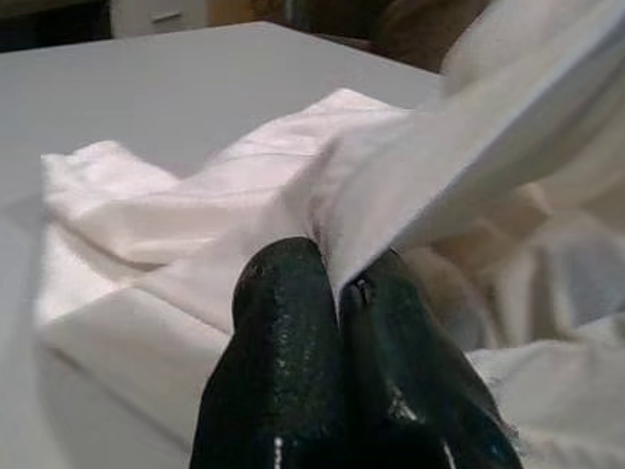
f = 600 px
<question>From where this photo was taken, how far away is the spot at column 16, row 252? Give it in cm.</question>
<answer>28.7 cm.</answer>
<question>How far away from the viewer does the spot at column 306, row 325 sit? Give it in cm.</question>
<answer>6.7 cm.</answer>
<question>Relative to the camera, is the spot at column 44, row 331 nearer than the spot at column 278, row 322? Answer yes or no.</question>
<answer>No.</answer>
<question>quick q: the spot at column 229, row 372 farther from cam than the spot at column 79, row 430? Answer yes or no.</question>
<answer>No.</answer>
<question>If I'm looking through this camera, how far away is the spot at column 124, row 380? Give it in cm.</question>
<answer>20.8 cm.</answer>
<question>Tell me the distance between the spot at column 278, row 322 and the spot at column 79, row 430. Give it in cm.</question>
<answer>15.7 cm.</answer>
